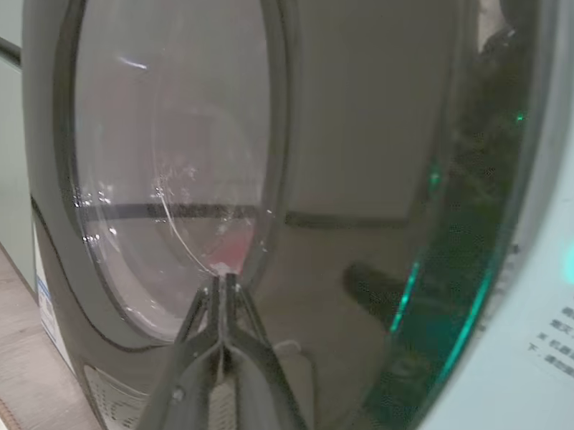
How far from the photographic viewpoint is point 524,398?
169mm

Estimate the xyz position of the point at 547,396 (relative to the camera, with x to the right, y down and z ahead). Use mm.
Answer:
(110, 78, 164)

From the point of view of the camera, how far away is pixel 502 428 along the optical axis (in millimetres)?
175

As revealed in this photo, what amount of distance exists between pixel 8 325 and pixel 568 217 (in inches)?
33.29

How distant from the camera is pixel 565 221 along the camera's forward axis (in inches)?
6.00

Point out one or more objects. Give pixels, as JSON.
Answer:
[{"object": "door", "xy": [371, 186]}]

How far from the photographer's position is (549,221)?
0.155 m

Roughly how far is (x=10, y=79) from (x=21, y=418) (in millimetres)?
534

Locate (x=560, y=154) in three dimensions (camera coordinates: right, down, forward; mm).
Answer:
(101, -22, 150)

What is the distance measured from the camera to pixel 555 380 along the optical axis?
16.2 cm

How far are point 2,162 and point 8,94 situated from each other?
5.76 inches

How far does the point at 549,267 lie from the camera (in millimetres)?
157

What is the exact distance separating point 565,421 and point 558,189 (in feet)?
0.324

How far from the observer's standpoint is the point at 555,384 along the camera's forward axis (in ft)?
0.530

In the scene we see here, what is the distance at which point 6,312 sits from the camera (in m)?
0.639
